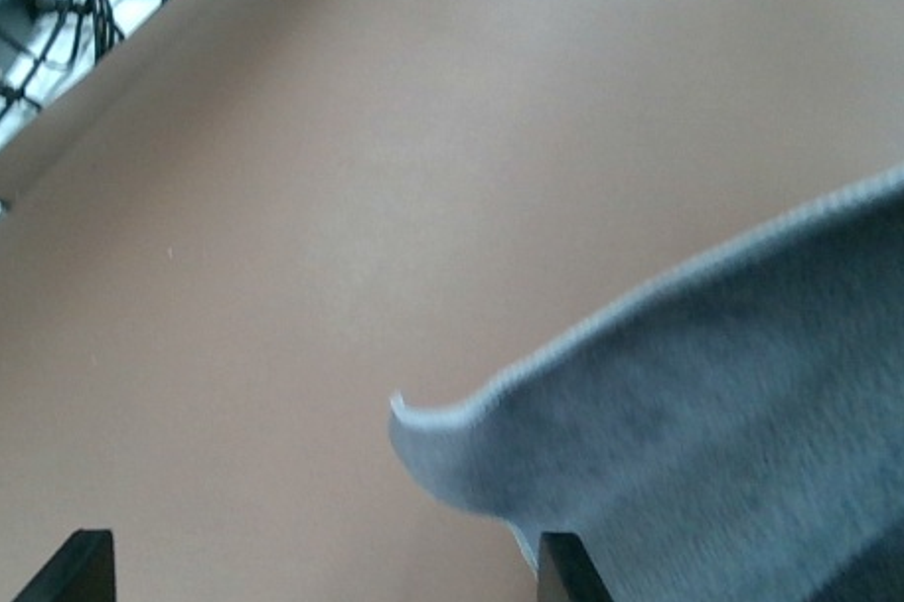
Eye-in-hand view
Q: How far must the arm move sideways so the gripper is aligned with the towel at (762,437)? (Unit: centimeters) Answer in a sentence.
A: With respect to the gripper tips, the lateral displacement of the towel at (762,437) is 10.8 cm right.
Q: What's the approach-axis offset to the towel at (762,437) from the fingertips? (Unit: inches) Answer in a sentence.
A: The gripper's remaining advance to be level with the towel at (762,437) is 1.2 in.
